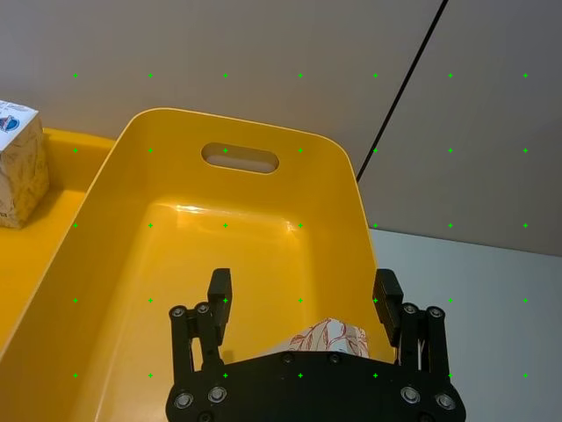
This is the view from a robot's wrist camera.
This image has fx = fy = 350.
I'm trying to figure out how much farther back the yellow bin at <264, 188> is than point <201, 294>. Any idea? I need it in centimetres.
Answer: 5.6 centimetres
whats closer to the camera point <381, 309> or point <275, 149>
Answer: point <381, 309>
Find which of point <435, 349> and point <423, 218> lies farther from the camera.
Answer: point <423, 218>
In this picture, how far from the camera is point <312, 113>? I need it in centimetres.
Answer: 32.8 centimetres
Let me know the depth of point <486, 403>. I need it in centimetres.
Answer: 31.8 centimetres
